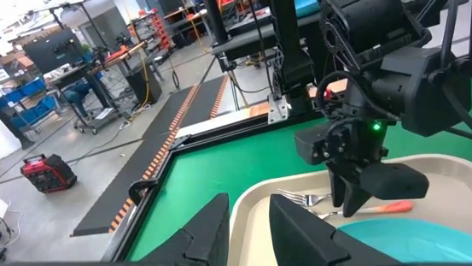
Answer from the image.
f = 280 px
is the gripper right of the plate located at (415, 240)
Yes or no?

no

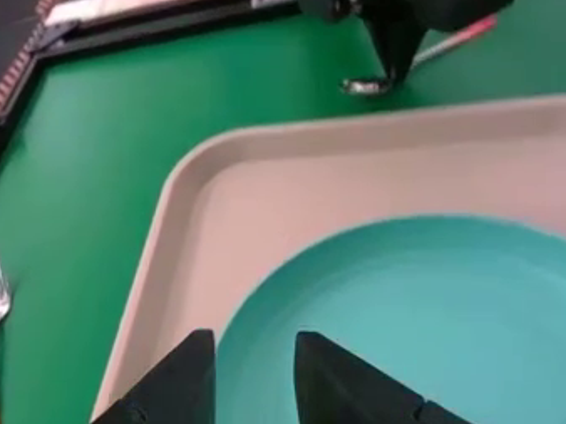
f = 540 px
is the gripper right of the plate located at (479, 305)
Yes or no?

no

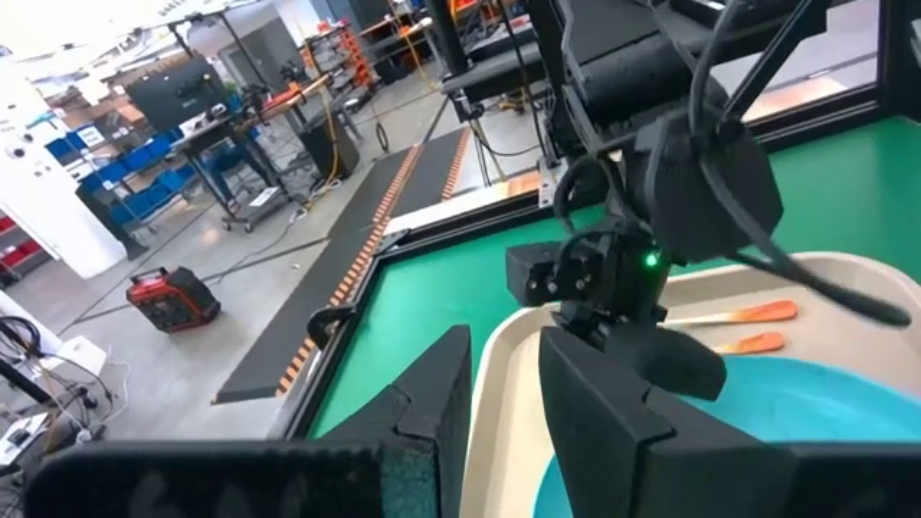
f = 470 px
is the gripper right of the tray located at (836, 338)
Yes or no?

no

